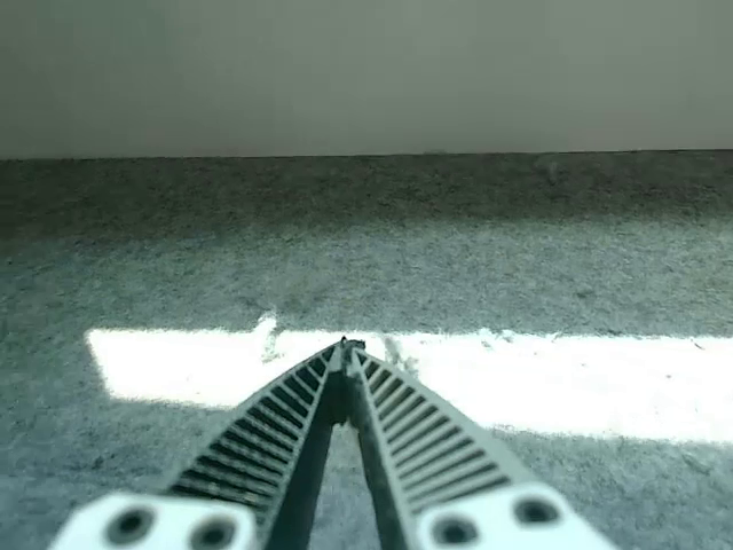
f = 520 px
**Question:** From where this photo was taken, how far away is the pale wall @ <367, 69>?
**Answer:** Roughly 401 millimetres from the viewpoint.

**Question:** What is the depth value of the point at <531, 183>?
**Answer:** The camera is 402 millimetres from the point at <531, 183>.

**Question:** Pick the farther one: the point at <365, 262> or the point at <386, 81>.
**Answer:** The point at <386, 81> is farther.

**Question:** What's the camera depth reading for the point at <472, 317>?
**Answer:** About 296 millimetres from the camera.

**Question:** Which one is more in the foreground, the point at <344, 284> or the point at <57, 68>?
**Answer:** The point at <344, 284> is the nearer one.

